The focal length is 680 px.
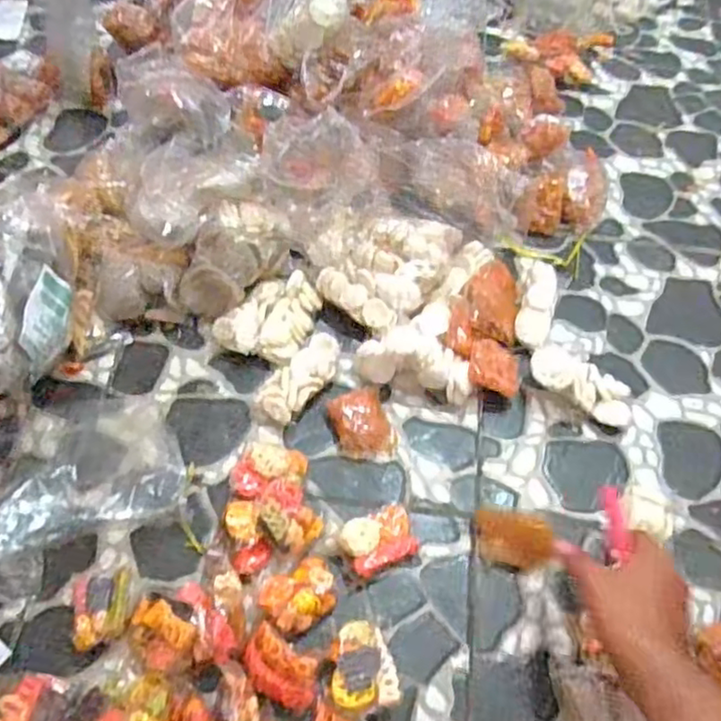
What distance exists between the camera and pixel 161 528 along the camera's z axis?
2.124ft

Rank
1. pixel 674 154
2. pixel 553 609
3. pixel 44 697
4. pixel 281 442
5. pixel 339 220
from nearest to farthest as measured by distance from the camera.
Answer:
pixel 44 697, pixel 553 609, pixel 281 442, pixel 339 220, pixel 674 154

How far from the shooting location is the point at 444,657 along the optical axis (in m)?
0.607

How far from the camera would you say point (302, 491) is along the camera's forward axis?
654 mm

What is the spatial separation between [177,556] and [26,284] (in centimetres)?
29.3

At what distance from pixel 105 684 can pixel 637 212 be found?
2.757ft

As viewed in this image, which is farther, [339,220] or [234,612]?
[339,220]

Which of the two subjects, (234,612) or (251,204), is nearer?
(234,612)

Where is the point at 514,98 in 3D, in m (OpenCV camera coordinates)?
(0.223, -0.380, 0.978)

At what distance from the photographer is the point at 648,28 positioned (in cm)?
114.4

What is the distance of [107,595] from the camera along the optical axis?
1.962 feet

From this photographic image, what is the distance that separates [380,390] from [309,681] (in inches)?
11.92

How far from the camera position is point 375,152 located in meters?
0.769

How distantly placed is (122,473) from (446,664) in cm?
35.2

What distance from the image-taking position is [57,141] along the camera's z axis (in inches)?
36.70

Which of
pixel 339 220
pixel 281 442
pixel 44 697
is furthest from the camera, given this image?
pixel 339 220

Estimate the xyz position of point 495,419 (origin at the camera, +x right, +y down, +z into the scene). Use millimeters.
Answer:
(148, 65, 742)

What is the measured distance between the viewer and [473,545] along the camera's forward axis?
0.660 m

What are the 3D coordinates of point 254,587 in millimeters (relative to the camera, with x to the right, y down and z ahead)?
(-97, 207, 616)

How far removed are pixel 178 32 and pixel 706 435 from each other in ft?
2.583

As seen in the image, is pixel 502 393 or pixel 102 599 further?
pixel 502 393

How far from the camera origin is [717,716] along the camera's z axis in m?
0.411

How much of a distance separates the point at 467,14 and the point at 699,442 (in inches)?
23.91
